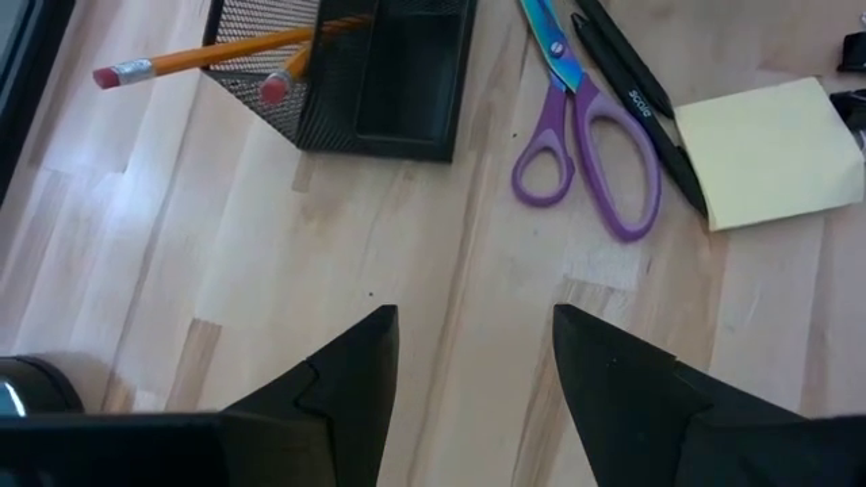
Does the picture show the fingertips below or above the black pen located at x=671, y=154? below
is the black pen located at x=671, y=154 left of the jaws no
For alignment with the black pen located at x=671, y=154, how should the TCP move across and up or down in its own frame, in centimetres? 12.3 cm to the right, 2.1 cm up
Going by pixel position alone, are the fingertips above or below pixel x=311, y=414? above
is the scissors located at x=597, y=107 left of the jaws no
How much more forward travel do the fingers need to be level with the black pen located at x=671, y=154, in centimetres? 15.5 cm
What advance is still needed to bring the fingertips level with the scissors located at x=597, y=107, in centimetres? 17.4 cm
